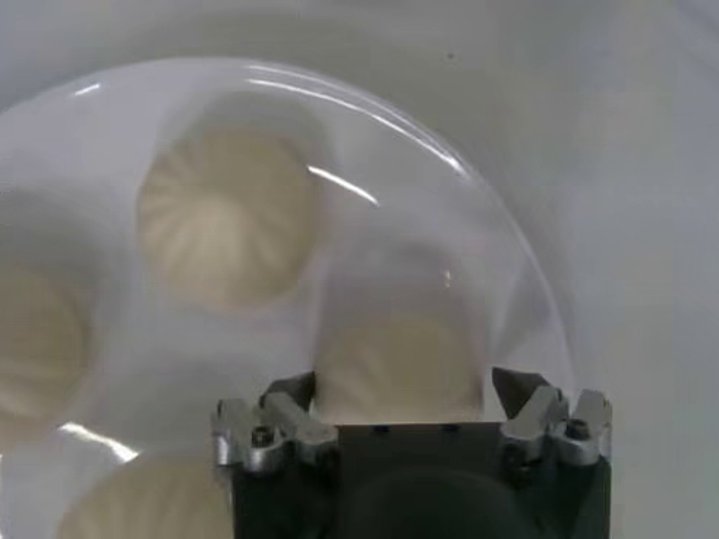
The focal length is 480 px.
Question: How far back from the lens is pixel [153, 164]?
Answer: 21.7cm

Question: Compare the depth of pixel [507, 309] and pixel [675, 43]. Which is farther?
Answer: Pixel [675, 43]

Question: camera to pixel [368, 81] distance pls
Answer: 26.1cm

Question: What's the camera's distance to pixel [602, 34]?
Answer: 27.9cm

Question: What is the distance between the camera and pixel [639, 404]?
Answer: 25.1cm

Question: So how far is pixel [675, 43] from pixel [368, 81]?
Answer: 19.3cm

